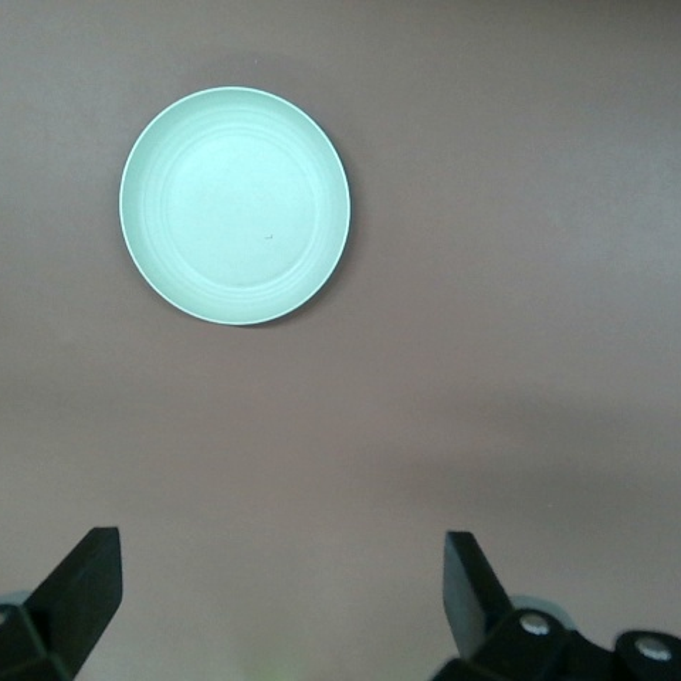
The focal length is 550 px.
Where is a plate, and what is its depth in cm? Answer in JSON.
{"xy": [233, 195], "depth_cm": 55.6}
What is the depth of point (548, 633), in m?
0.10
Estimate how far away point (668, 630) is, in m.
0.62
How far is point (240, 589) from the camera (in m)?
0.64
